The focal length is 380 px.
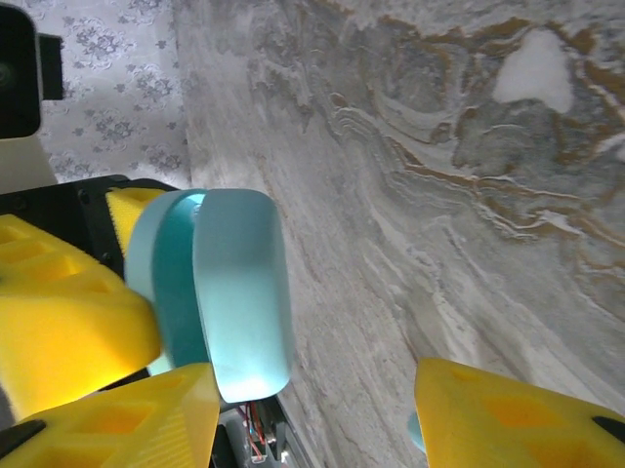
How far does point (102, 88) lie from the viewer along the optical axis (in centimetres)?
53.9

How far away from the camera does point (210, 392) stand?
0.086 meters

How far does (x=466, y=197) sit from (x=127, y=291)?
0.100 metres

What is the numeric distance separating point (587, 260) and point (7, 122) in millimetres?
181

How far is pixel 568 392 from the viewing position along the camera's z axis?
0.101 metres

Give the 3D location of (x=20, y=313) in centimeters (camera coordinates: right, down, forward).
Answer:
(-6.4, 1.7, 8.2)

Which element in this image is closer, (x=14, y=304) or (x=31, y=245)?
(x=14, y=304)

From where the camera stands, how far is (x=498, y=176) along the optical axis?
0.355 ft

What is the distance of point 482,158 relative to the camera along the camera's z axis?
0.366 feet

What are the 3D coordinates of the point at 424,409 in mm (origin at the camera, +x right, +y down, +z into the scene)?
(26, 41, 88)

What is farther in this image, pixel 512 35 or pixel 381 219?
pixel 381 219

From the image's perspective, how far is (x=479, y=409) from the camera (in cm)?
6.7

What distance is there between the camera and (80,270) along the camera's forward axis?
0.095m

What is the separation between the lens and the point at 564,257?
95 millimetres

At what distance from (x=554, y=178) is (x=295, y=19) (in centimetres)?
16.0

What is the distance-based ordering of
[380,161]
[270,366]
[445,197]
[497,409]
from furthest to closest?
[380,161], [445,197], [270,366], [497,409]

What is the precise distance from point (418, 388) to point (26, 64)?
0.523 ft

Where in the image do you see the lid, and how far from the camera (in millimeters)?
(244,292), 86 millimeters
